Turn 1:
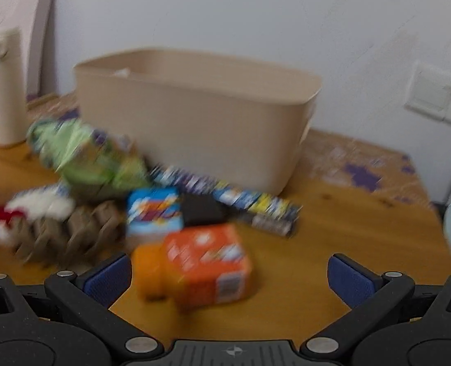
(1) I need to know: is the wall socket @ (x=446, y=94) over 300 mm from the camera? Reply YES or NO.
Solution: YES
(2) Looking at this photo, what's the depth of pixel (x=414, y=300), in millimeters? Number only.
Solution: 77
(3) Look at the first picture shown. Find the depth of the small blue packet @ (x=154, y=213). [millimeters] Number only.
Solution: 263
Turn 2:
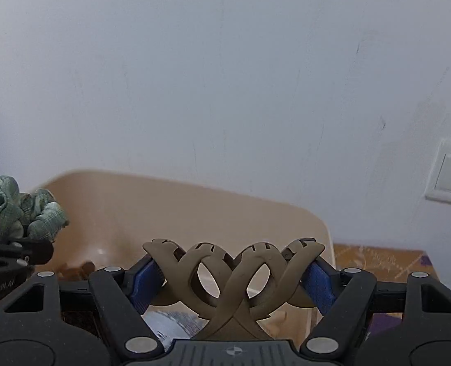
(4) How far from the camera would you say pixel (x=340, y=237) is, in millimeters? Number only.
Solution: 416
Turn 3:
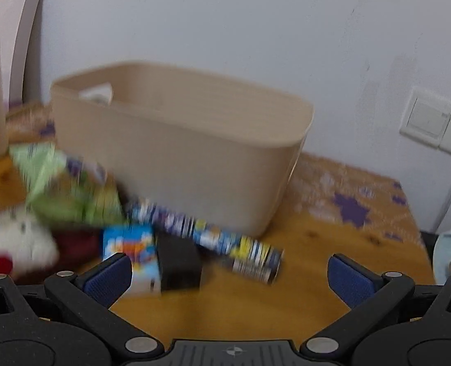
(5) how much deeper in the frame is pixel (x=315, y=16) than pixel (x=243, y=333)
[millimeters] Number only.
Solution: 209
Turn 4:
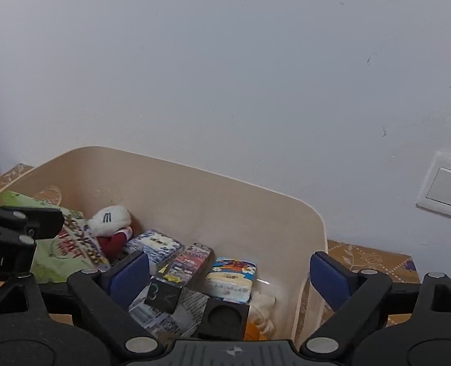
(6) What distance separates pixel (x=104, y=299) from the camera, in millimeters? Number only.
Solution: 76
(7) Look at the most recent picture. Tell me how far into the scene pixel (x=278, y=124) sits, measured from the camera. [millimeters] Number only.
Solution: 348
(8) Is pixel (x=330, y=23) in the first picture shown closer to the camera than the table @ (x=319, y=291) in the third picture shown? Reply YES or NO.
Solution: NO
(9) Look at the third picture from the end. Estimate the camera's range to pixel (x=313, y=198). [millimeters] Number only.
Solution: 397
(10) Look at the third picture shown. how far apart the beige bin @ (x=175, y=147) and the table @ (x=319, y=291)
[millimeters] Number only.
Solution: 186
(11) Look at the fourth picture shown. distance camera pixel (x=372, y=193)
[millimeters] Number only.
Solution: 363
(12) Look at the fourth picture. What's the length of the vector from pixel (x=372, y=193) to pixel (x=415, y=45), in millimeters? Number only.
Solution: 194
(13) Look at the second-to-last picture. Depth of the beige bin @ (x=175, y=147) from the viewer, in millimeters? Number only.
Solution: 258
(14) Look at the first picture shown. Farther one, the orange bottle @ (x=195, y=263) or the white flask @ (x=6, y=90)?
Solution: white flask
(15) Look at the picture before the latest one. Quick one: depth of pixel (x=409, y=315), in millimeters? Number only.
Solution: 77
